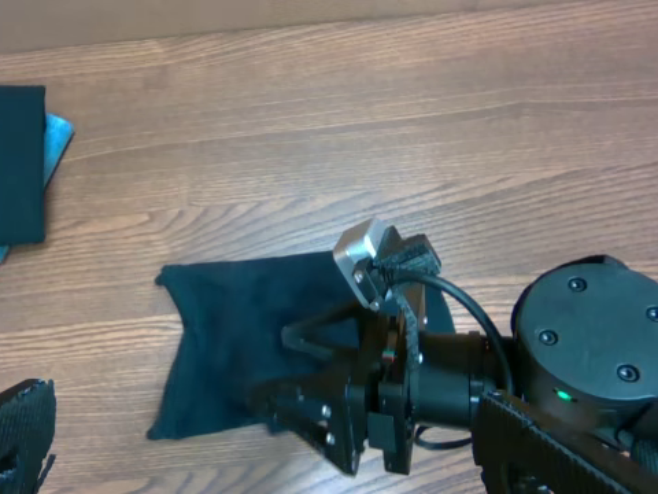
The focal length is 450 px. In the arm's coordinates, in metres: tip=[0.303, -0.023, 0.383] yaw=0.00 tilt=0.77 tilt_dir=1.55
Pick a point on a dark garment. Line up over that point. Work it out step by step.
Dark garment: pixel (240, 299)
Spot straight below the gripper: (255, 394)
Error right in the picture ≈ -0.019 m
Error up in the picture ≈ 0.098 m
Picture right, in the arm's axes = (cos(yaw), sin(yaw)) = (cos(0.00), sin(0.00)) = (1.000, 0.000)
Picture up, in the arm's axes = (-sin(yaw), cos(yaw)) = (0.000, 1.000)
Move = error right × picture right + error up × picture up = -0.019 × (1.000, 0.000) + 0.098 × (0.000, 1.000) = (-0.019, 0.098) m
Goal = tip + move = (0.303, -0.023) + (-0.019, 0.098) = (0.284, 0.075) m
Length of the move = √((-0.019)² + 0.098²) = 0.100 m
Already lined up (within 0.02 m)? 0.100 ≥ 0.02, so no
